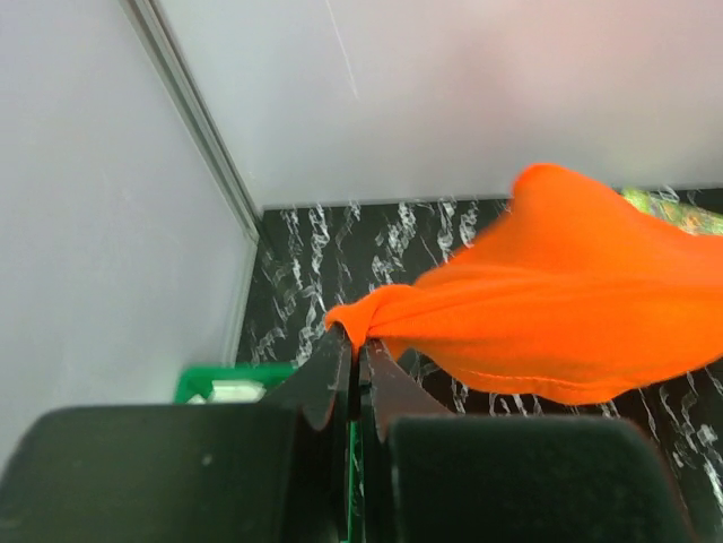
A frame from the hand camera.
Next, the distance between the spot at (x=166, y=351) and the spot at (x=273, y=379). Answer in cm. Return JSON. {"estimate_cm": 14.5}
the depth at the spot at (x=9, y=303), in cm? Return JSON. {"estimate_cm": 35.0}
Can you measure the spot at (x=226, y=36) to the spot at (x=139, y=375), in cm? Return JSON. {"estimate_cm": 42.9}
Is the spot at (x=273, y=316) more in the foreground than the spot at (x=412, y=58)? Return JSON. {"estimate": false}
Looking at this photo, is the spot at (x=273, y=379) farther from the camera than the spot at (x=139, y=375)? Return JSON. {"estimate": true}
What's the length of the vector from the spot at (x=273, y=316) to the spot at (x=9, y=303), in cm? Return JSON. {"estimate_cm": 39.1}
